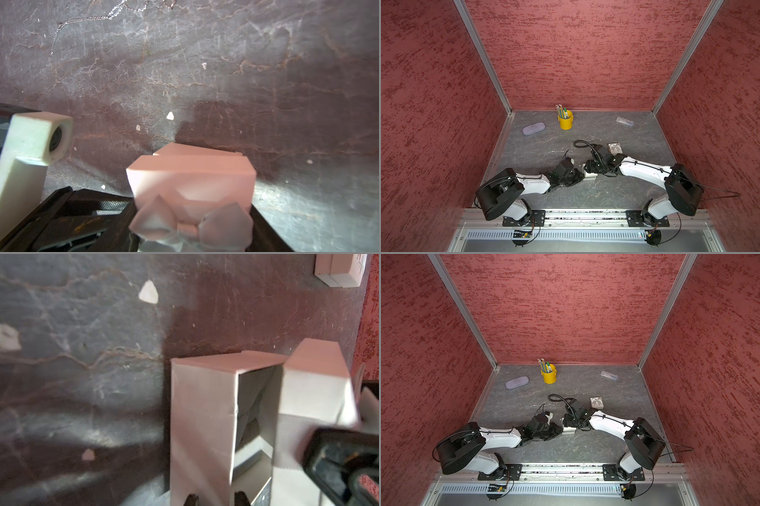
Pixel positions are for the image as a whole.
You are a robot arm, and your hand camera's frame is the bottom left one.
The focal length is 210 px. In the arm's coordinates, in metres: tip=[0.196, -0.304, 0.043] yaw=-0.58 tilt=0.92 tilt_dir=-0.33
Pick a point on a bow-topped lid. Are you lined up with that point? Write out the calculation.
Bow-topped lid: pixel (311, 398)
Where the gripper would land, going straight down: (217, 503)
Error right in the picture ≈ 0.003 m
Error up in the picture ≈ 0.054 m
Picture right, in the arm's axes = (cos(yaw), sin(yaw)) = (cos(-0.58), sin(-0.58)) = (0.836, -0.548)
Picture up, in the arm's axes = (-sin(yaw), cos(yaw)) = (0.548, 0.836)
Move = error right · picture right + error up · picture up = 0.003 · (0.836, -0.548) + 0.054 · (0.548, 0.836) = (0.032, 0.043) m
Target = tip + move = (0.196, -0.304) + (0.032, 0.043) = (0.228, -0.261) m
Length of the move = √(0.032² + 0.043²) = 0.054 m
Lined up (within 0.02 m)? 0.054 ≥ 0.02, so no
